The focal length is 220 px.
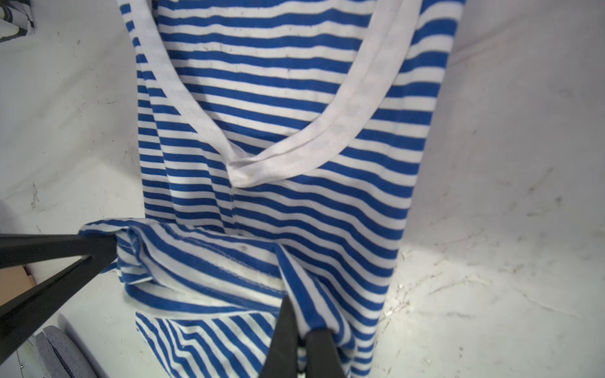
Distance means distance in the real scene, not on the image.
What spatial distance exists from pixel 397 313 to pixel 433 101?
10.4 centimetres

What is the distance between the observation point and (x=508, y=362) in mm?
106

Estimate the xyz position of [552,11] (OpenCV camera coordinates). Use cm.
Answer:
(9.0, -6.0, 7.8)

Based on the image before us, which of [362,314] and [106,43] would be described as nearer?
[362,314]

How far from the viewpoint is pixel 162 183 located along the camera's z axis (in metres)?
0.167

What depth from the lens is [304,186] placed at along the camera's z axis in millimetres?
122

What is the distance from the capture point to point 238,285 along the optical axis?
107 mm

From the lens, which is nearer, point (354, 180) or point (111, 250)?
point (354, 180)

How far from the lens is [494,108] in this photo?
0.293 feet

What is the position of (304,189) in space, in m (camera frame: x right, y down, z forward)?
(0.001, 0.000, 0.122)

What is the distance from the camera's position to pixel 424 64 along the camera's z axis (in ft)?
0.281

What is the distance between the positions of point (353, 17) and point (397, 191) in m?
0.076

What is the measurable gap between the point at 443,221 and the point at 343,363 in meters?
0.076

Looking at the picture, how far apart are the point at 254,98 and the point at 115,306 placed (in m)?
0.294

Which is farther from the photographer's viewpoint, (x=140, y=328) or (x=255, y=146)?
(x=140, y=328)

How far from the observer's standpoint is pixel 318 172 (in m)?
0.117

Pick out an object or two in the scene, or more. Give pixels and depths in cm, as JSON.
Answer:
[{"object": "chest", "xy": [278, 80], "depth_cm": 11.5}]

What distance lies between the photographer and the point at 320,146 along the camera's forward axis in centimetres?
11.2
